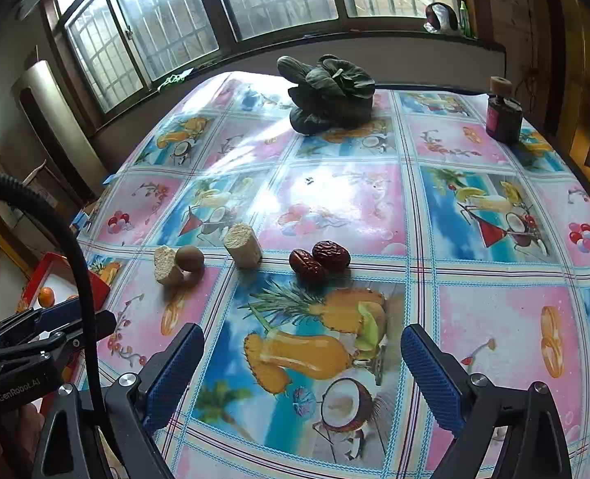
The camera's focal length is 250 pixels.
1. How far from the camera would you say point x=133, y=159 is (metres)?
roughly 0.38 m
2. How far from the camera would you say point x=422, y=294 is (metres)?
roughly 0.15 m
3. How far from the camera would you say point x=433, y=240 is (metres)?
roughly 0.18 m
